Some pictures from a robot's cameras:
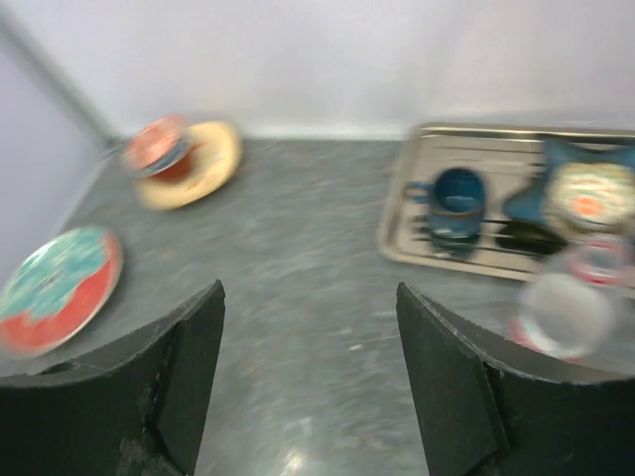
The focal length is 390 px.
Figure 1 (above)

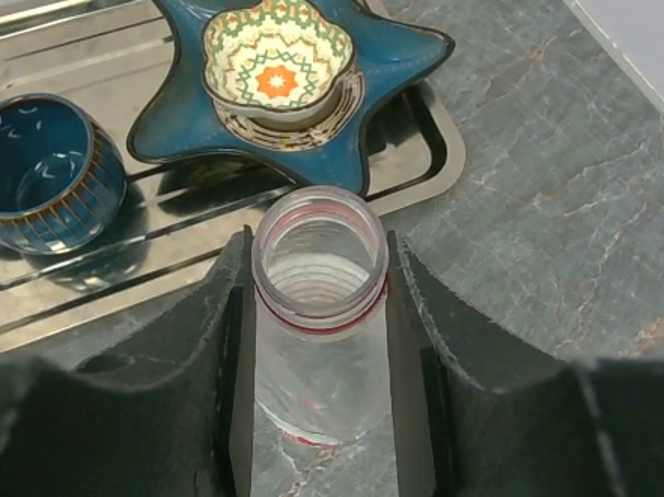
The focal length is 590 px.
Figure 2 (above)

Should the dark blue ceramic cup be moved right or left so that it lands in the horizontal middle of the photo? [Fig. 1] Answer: left
